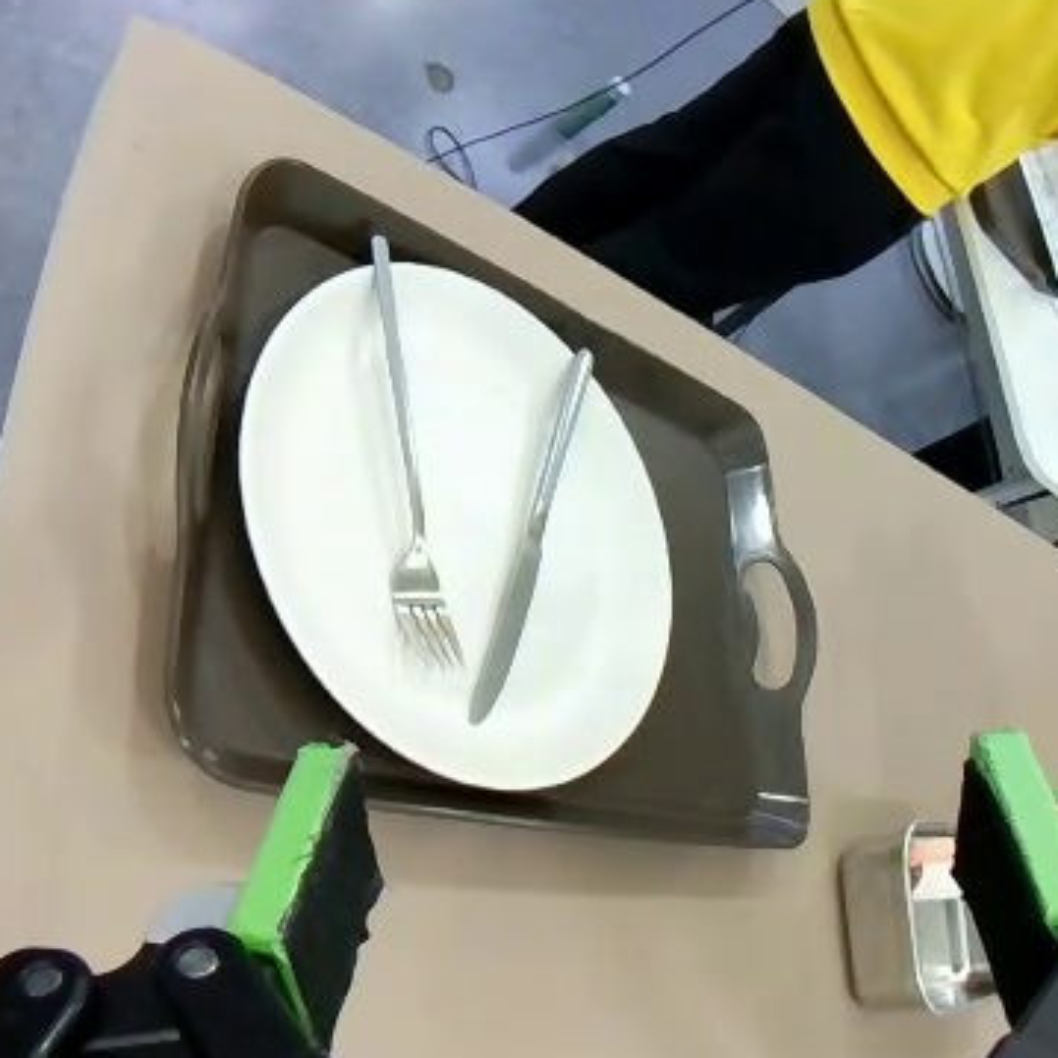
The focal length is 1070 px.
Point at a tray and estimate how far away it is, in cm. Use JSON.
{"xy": [302, 222], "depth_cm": 48.3}
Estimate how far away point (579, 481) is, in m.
0.56
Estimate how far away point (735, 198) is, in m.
1.17
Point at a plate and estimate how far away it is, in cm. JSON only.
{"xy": [313, 458], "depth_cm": 43.4}
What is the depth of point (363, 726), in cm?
39.4
